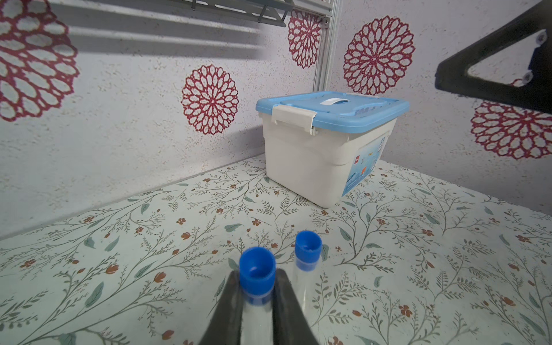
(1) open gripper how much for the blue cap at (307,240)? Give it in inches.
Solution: 0.6 in.
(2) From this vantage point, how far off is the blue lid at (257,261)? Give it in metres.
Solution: 0.084 m.
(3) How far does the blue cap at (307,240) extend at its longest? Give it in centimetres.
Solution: 2.3 cm.
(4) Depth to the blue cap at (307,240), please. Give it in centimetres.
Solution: 11.8 cm.
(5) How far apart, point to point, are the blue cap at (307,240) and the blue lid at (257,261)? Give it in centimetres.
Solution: 4.5 cm.
